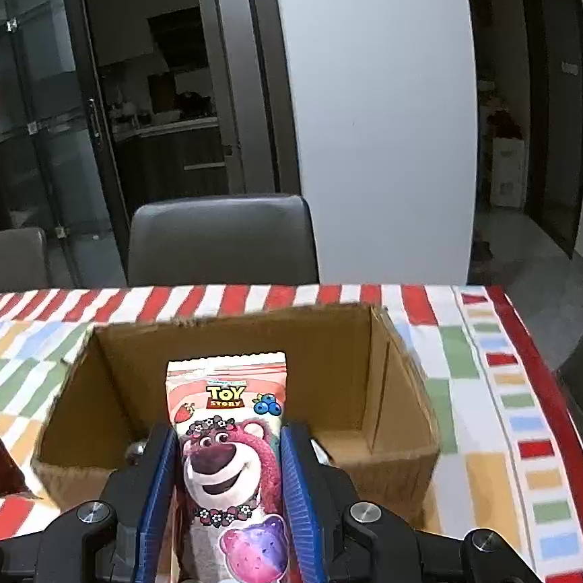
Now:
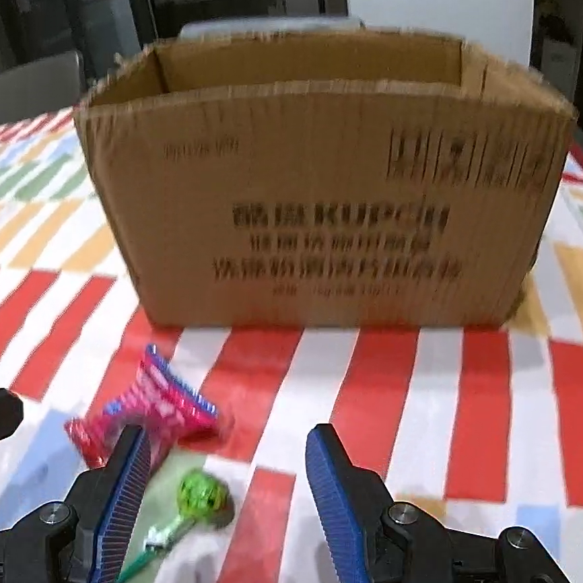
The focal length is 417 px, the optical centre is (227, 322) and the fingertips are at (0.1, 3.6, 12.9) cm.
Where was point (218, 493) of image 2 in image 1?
out of view
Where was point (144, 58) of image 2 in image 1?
[84, 345]
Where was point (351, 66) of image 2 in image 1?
[267, 340]
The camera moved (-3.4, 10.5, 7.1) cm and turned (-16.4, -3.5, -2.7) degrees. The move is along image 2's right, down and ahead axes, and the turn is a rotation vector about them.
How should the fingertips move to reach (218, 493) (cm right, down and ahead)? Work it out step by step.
Same point in image 1: out of view, so can't triangulate
Depth by eye ≈ 17.4 cm
Right of the camera ≈ -0.4 cm
Down from the camera ≈ 7.6 cm
From the fingertips = (right, down, depth) - fingertips = (-0.4, 7.6, 17.4) - (0.1, 3.6, 12.9) = (-0.5, 4.0, 4.5) cm
Between the fingers? no
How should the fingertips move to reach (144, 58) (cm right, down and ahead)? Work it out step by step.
Same point in image 1: (84, 345)
Lens distortion: too large to triangulate
Depth by eye ≈ 23.4 cm
Right of the camera ≈ -5.6 cm
Down from the camera ≈ -17.7 cm
From the fingertips = (right, down, depth) - fingertips = (-5.6, -17.7, 23.4) - (0.1, 3.6, 12.9) = (-5.7, -21.3, 10.5) cm
Between the fingers? no
